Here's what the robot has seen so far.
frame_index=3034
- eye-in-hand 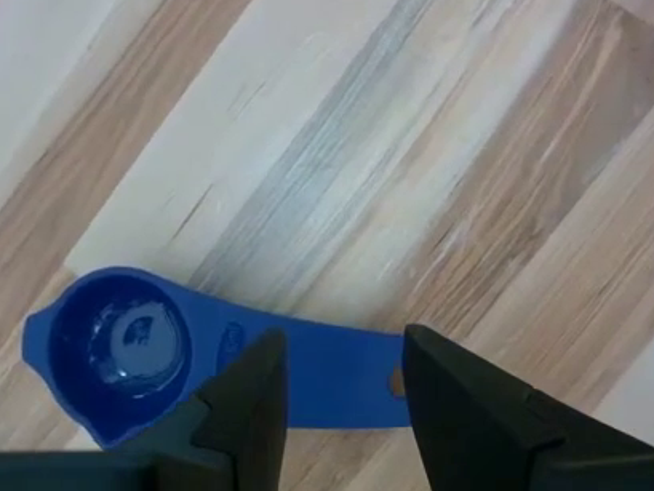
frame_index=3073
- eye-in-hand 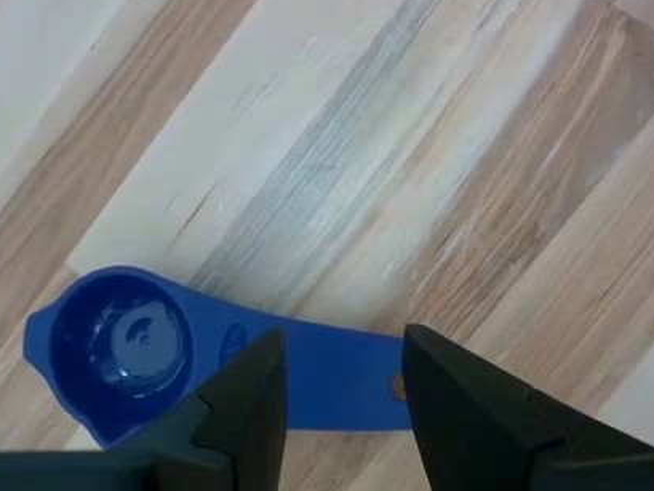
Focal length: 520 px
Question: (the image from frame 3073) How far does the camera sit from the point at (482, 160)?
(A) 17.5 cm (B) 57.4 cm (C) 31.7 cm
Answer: (A)

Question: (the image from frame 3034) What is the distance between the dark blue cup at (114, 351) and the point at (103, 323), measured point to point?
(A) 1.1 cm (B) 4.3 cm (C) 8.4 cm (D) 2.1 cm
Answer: (A)

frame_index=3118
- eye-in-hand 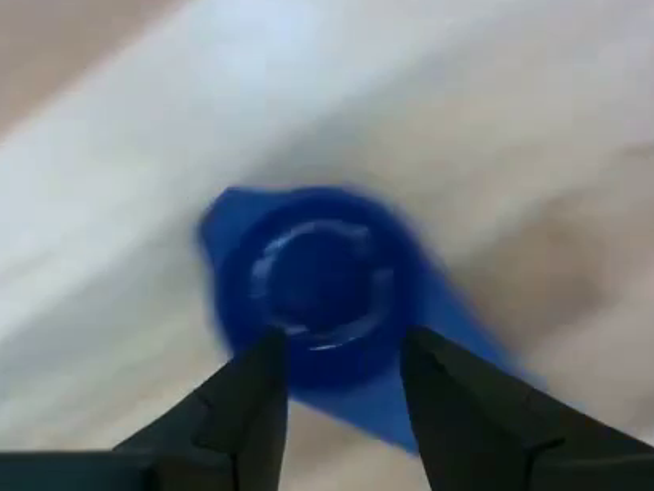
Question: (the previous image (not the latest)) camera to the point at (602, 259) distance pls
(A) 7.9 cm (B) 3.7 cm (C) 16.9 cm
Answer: (C)

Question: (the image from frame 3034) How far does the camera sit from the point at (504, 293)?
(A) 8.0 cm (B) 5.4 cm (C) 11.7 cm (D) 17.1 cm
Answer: (D)

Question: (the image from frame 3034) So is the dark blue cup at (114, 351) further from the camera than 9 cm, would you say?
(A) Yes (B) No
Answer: (A)

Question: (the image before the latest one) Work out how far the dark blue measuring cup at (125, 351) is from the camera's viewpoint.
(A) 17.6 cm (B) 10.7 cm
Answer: (A)

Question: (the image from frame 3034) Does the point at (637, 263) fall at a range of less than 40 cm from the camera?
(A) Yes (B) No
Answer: (A)

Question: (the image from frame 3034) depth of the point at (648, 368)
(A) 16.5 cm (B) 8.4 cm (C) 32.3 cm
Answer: (A)

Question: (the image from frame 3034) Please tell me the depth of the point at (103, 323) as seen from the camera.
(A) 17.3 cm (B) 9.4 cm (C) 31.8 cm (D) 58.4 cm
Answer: (A)

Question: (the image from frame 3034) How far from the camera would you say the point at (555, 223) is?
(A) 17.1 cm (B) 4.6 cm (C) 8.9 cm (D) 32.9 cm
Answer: (A)

